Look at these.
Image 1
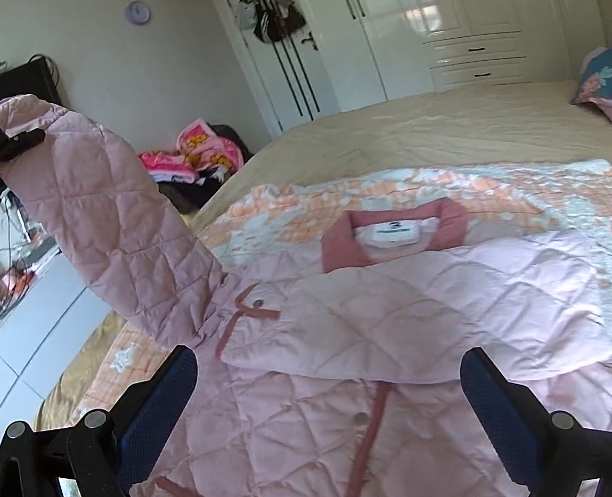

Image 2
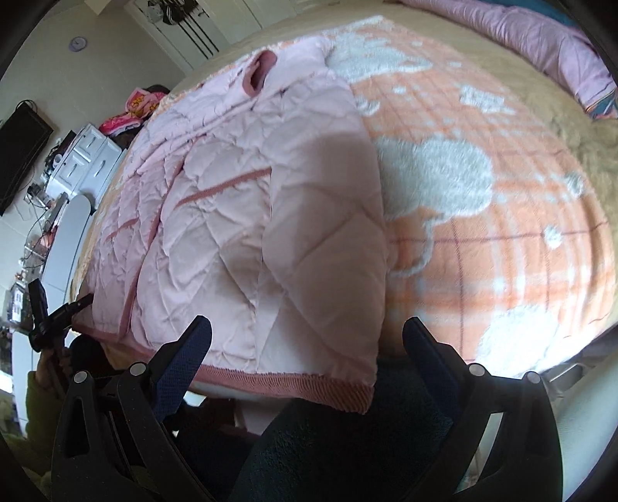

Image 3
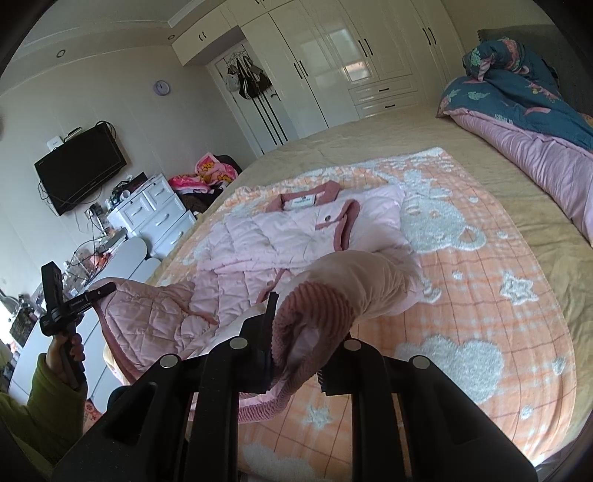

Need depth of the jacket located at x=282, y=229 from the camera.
49.4cm
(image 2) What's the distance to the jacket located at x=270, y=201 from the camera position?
19.1cm
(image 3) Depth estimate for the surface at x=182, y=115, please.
223.5cm
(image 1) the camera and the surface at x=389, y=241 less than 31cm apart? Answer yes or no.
No
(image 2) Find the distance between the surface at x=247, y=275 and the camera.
16.3cm
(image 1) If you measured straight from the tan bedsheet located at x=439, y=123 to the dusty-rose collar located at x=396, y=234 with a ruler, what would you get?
71.6cm
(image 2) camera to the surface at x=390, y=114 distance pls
21.5cm
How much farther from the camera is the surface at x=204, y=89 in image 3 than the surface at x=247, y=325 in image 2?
243.5cm
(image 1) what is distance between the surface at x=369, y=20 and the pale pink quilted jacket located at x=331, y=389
256.4cm
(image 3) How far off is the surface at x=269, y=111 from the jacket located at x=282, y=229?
316.7cm
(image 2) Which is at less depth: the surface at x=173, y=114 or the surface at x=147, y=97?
The surface at x=173, y=114
